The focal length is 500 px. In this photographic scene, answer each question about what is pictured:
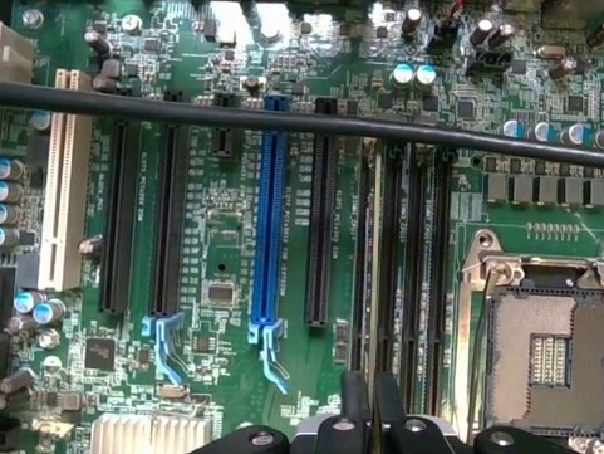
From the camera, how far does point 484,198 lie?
0.198 m

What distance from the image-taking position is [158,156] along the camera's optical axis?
20.6 cm

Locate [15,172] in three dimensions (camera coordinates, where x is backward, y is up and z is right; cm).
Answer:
(-20.5, 2.2, -11.6)

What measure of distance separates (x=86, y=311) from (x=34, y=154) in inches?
2.67

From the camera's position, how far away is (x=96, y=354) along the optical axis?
0.207 metres

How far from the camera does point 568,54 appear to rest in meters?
0.197

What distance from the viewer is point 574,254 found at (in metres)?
0.196

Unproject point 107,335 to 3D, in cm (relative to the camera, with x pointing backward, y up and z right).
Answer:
(-20.8, -4.4, -7.9)

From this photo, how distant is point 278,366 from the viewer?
20.4 centimetres

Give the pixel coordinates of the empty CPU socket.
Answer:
(553, 354)

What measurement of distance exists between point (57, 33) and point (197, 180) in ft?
0.284

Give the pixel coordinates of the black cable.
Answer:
(308, 118)

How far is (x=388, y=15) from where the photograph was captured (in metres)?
0.202

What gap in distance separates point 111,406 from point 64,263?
0.203ft

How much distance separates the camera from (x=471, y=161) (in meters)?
0.199

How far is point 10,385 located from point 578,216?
0.234m
